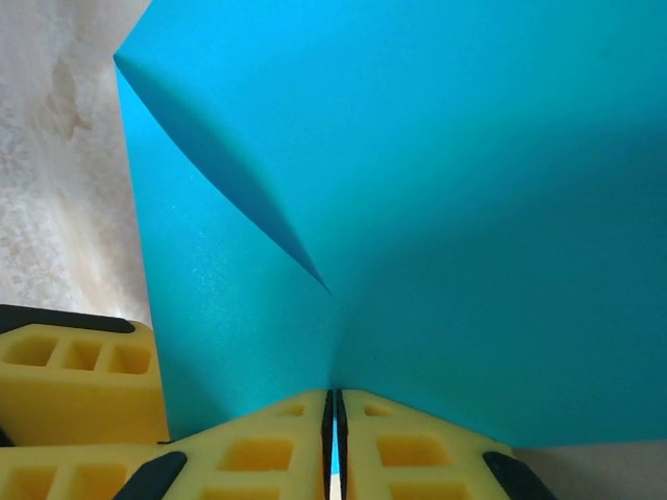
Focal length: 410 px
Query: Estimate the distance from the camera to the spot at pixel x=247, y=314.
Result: ~0.090 m
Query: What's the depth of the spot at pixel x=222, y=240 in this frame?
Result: ~0.087 m
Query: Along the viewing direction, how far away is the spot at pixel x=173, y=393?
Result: ~0.099 m
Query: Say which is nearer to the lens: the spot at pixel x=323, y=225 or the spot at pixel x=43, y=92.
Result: The spot at pixel x=323, y=225
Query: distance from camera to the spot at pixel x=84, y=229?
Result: ~0.192 m
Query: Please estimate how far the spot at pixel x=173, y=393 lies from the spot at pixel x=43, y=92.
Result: ~0.155 m
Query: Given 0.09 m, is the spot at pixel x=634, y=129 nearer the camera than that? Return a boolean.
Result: True
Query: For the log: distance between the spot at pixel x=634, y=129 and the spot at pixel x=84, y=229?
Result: ~0.210 m
